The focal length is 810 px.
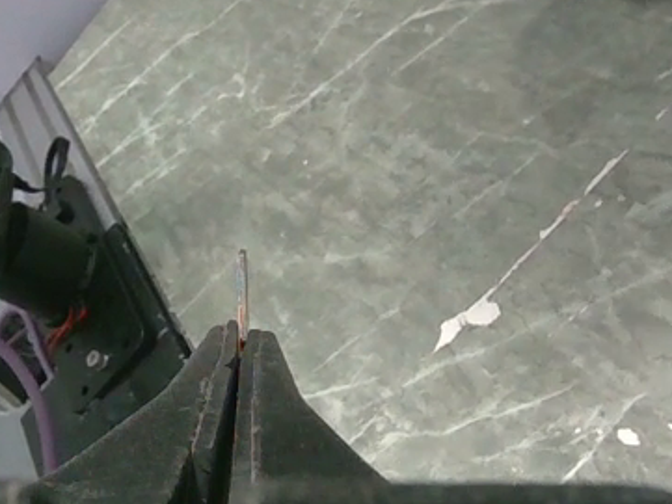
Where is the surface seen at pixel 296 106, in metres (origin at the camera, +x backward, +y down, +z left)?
(-0.483, -0.087, 0.024)

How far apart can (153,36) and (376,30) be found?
9.25 inches

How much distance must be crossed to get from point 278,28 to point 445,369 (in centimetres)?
27.9

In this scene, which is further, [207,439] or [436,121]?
[436,121]

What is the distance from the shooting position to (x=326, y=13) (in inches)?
19.81

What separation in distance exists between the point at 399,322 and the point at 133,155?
11.20 inches

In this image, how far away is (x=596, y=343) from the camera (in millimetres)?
317

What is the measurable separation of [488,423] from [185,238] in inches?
9.47

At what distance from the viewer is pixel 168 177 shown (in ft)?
1.756

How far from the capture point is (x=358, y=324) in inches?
15.29

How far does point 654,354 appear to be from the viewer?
30.2 centimetres

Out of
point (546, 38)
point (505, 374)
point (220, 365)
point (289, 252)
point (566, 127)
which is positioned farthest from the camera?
point (289, 252)

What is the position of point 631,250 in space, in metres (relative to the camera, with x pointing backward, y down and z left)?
(-0.323, -0.001, -0.114)

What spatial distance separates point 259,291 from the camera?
0.438 metres

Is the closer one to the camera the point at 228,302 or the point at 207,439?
the point at 207,439

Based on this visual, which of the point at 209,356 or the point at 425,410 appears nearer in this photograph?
the point at 209,356

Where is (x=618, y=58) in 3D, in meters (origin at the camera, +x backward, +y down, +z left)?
(-0.364, -0.085, -0.124)

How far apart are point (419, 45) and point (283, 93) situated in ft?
0.314

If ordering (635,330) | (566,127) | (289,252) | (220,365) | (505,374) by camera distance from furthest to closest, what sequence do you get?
1. (289,252)
2. (566,127)
3. (505,374)
4. (635,330)
5. (220,365)

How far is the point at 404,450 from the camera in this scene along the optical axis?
0.346 meters

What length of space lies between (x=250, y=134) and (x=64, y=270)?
0.477 feet

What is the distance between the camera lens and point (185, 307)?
1.540ft

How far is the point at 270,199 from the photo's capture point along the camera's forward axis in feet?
1.519
